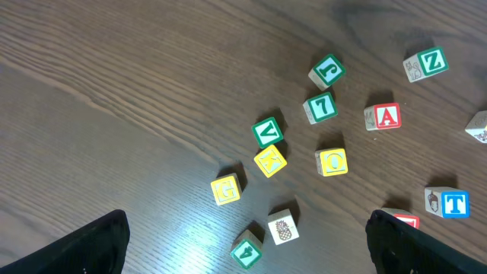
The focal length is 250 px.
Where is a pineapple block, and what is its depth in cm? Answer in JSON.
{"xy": [283, 227], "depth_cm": 29.7}
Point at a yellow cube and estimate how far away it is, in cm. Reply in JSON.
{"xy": [269, 160], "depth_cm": 30.0}
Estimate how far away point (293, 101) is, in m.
0.330
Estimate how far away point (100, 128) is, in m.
0.347
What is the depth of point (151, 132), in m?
0.342
